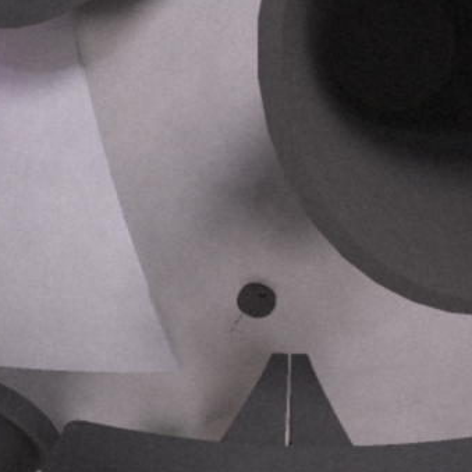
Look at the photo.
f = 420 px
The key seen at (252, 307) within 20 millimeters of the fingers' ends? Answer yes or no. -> No
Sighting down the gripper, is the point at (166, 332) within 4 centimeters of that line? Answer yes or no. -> No
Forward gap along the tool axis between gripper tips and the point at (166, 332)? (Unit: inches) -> 1.9 inches
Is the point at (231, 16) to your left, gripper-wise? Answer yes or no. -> Yes
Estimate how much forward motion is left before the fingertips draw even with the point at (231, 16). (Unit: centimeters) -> 4.4 centimeters
